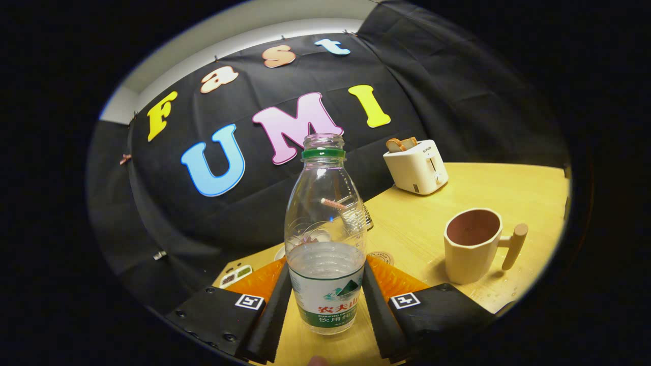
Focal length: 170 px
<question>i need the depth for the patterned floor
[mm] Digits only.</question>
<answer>not found</answer>
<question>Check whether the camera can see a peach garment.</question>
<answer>nope</answer>
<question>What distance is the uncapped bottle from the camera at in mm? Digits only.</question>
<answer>99</answer>
